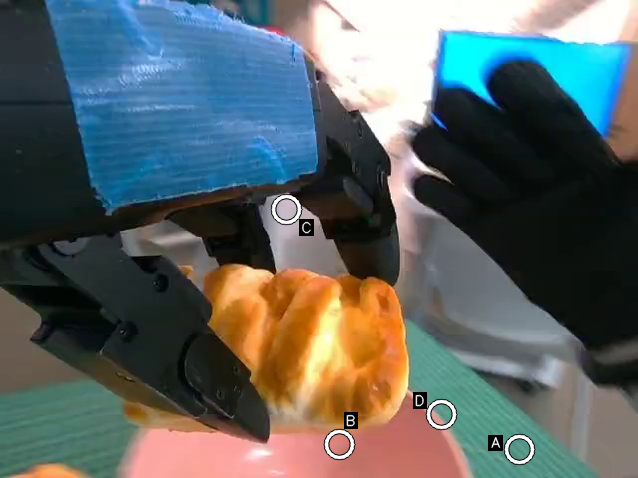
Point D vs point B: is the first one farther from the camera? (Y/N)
Y
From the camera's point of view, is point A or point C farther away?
Point C is the more distant one.
